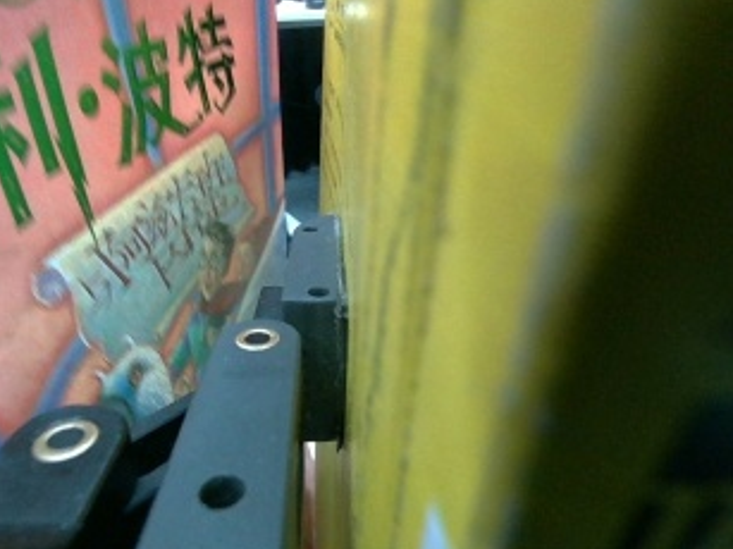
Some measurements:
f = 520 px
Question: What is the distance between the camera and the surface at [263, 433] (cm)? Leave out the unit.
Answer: 6.3

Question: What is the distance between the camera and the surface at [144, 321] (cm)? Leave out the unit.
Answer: 10.8

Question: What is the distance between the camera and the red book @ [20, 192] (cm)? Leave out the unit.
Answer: 7.3

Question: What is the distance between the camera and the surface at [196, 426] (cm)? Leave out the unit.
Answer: 6.3

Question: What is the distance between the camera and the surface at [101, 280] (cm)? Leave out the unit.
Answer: 9.3

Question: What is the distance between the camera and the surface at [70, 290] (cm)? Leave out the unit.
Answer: 8.5

